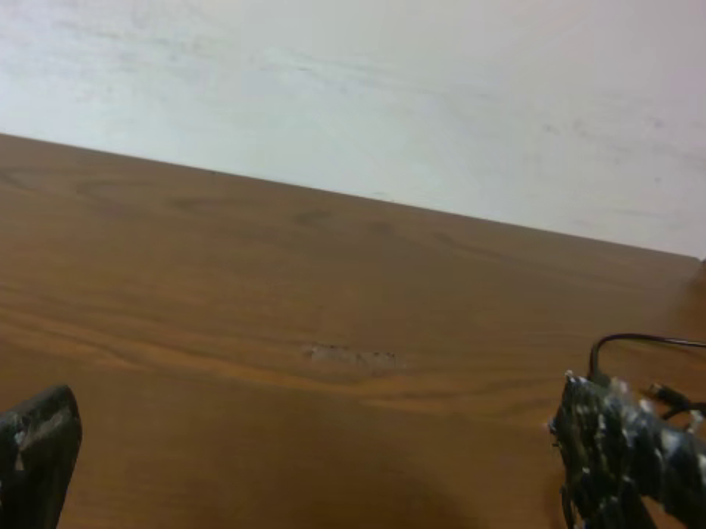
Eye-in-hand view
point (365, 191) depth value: 618 mm.
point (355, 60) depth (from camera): 532 mm.
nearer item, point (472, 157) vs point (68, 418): Point (68, 418).
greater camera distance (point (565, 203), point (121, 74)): Point (565, 203).
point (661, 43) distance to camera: 551 mm.
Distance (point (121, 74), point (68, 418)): 535 mm.
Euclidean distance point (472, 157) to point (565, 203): 145 mm.
